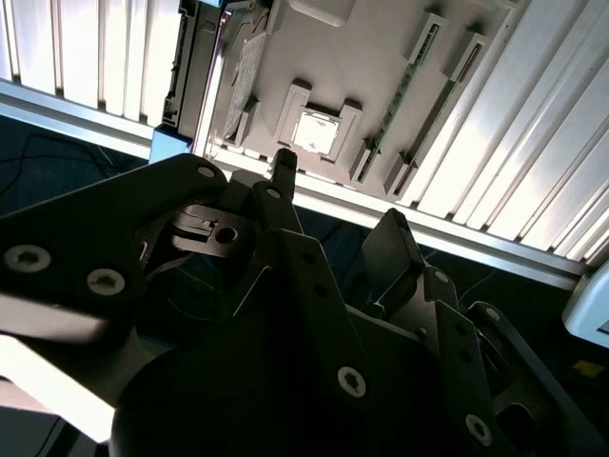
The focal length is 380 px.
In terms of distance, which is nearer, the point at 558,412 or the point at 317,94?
the point at 558,412

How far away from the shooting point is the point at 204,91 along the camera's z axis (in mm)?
186

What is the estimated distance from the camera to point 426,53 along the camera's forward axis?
28.3 centimetres

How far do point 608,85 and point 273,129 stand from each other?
28.4 centimetres

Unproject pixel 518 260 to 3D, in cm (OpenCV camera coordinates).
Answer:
(23.7, 3.7, 41.1)

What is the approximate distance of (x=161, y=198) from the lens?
8.8cm

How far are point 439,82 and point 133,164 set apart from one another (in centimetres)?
121.9

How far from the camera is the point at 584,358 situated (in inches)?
59.19

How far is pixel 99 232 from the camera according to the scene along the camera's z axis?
71mm

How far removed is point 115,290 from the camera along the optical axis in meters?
0.06

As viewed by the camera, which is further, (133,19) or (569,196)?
(569,196)

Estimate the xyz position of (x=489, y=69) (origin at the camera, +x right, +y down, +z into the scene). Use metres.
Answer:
(0.155, -0.131, 0.309)

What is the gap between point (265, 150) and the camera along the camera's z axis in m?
0.36

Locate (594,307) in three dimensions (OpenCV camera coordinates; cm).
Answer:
(30.3, 8.4, 38.8)

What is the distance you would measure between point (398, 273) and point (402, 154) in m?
0.24

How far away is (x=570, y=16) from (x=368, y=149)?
0.592ft

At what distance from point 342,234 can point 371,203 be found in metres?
1.01

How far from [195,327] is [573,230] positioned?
1.58m

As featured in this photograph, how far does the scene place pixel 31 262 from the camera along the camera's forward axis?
60mm

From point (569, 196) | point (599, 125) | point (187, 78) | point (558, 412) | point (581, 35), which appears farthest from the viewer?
point (569, 196)

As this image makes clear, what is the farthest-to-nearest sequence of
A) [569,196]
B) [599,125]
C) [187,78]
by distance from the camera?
1. [569,196]
2. [599,125]
3. [187,78]

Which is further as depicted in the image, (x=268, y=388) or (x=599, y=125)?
(x=599, y=125)

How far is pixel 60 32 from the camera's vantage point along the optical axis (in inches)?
12.57
